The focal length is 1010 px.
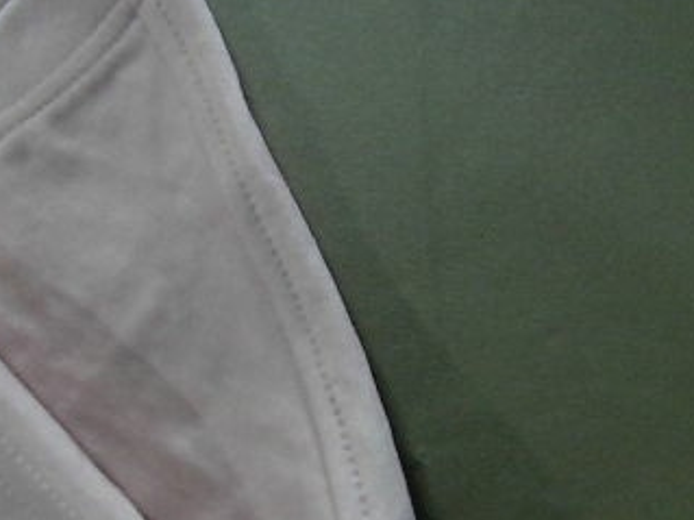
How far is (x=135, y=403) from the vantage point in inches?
7.06

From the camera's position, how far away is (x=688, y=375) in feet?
0.560

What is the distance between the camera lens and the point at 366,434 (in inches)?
6.67

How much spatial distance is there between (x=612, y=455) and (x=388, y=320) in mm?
42

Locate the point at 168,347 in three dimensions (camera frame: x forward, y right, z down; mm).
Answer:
(179, -32, 16)

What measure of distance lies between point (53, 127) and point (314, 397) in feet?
0.230

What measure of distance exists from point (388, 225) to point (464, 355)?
0.085 ft

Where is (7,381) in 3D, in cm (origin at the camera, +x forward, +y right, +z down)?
(17.9, -6.2, 2.2)

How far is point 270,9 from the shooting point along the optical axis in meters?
0.183

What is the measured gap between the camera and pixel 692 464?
16.9cm

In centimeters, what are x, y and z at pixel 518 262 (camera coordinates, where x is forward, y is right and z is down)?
(17.5, 2.9, 0.0)

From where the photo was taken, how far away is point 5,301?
18.3cm

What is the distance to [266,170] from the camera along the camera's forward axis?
0.589 feet

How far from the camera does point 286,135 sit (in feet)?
0.592

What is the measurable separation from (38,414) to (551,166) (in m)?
0.100

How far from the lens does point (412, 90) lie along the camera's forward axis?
179mm

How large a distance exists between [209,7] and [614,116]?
73 millimetres

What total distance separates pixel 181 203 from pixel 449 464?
0.216ft
